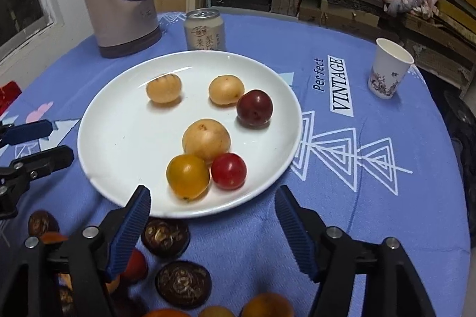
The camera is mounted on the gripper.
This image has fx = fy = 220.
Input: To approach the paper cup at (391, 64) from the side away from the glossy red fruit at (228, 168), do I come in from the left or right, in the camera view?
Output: Right
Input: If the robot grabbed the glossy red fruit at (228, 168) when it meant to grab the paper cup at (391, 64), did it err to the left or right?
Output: Left
